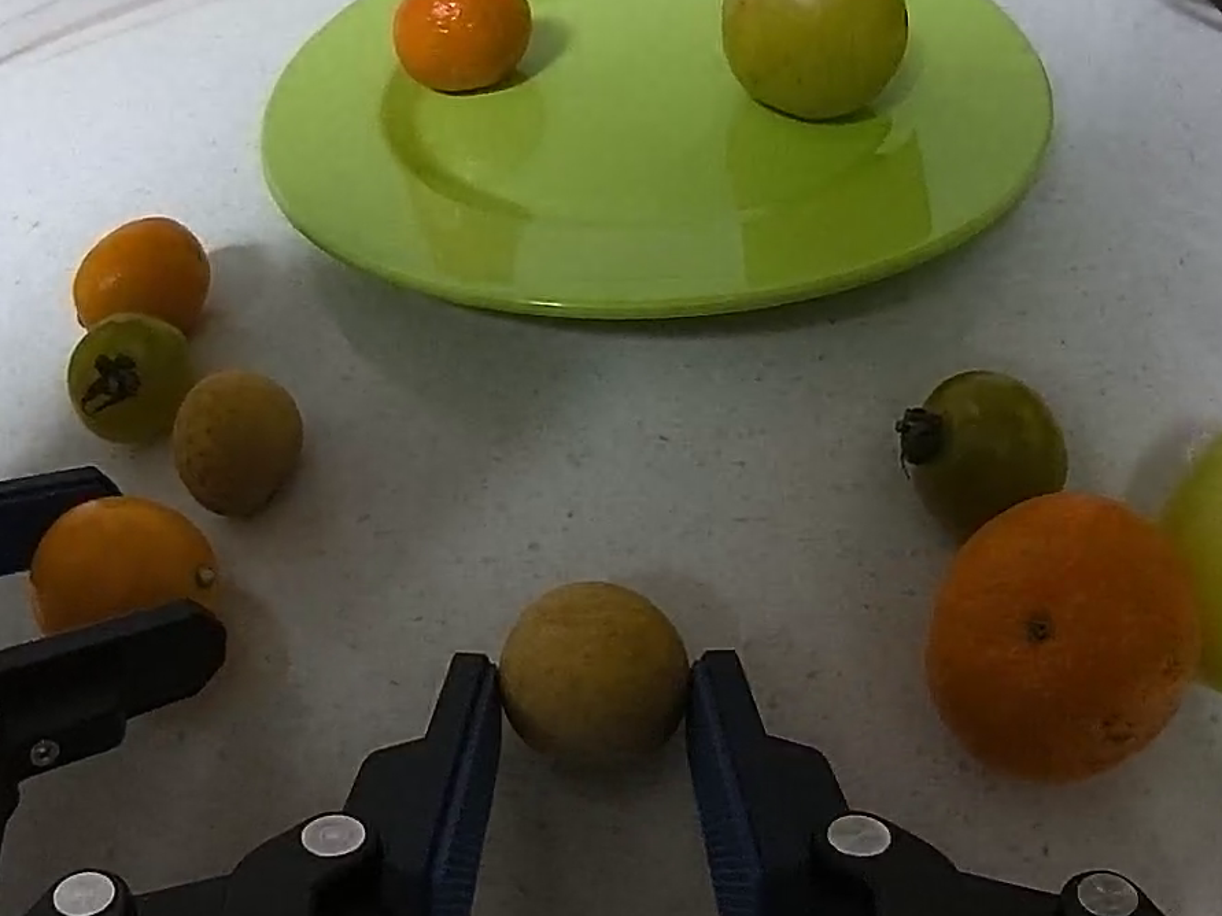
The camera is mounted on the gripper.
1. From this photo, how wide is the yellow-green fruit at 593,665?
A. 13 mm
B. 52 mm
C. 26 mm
C. 26 mm
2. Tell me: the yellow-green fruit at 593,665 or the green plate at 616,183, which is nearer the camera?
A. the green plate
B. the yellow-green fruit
B. the yellow-green fruit
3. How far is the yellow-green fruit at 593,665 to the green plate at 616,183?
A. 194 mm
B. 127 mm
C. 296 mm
B. 127 mm
